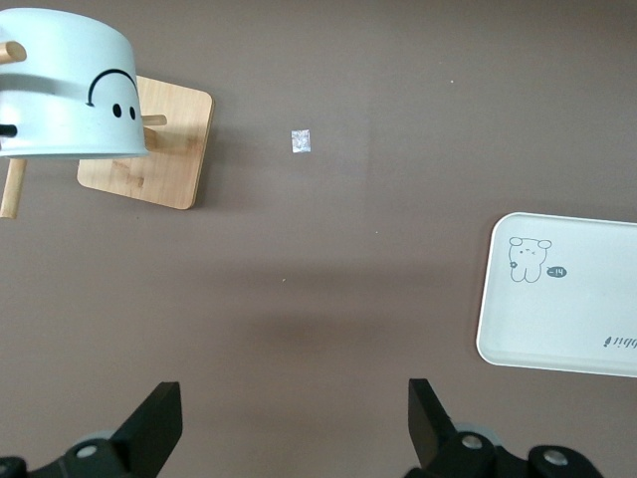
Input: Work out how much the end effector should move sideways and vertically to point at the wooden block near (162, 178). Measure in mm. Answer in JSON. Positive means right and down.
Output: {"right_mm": -206, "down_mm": -118}
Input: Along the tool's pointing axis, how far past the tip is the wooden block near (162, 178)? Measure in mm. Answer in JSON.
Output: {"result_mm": 368}
